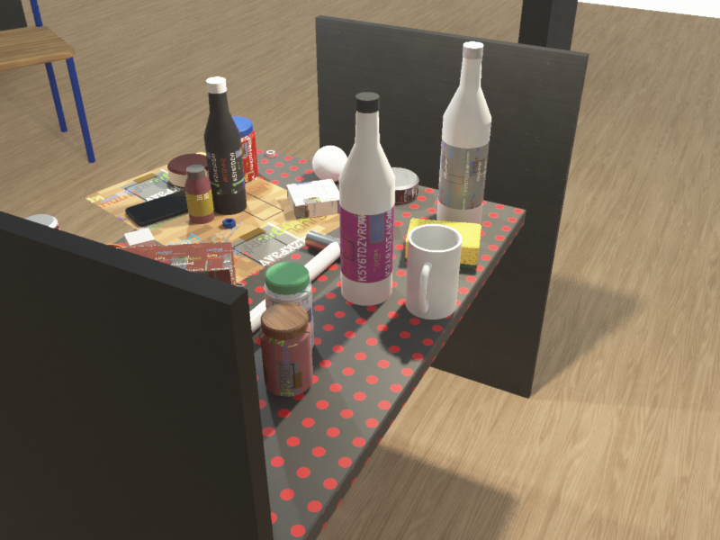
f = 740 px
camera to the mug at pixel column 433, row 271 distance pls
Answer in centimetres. The camera sees the mug at pixel column 433, row 271 at a depth of 100.5 cm.
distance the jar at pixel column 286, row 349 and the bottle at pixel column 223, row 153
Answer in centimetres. The straight-line distance between the jar at pixel column 286, row 349 and the bottle at pixel column 223, row 153 is 48.2 cm.
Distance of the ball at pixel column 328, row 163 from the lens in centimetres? The ball at pixel column 328, row 163 has a depth from the camera of 135.8 cm.
